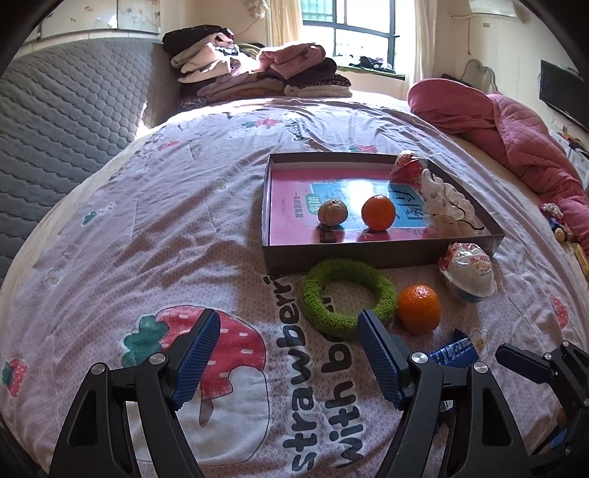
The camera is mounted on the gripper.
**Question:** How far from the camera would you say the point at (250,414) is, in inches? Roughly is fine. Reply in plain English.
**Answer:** The z-distance from the camera to the point at (250,414) is 5 inches.

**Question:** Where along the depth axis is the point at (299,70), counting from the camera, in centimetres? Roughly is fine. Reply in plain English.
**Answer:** In this image, the depth of the point at (299,70) is roughly 89 centimetres.

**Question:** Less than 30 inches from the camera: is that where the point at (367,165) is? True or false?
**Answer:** True.

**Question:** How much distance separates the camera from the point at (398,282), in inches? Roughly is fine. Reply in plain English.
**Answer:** The estimated depth of the point at (398,282) from the camera is 8 inches.

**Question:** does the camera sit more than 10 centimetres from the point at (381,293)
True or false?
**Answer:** True.

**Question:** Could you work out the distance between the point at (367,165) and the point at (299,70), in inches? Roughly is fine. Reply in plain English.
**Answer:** The Euclidean distance from the point at (367,165) to the point at (299,70) measures 37 inches.

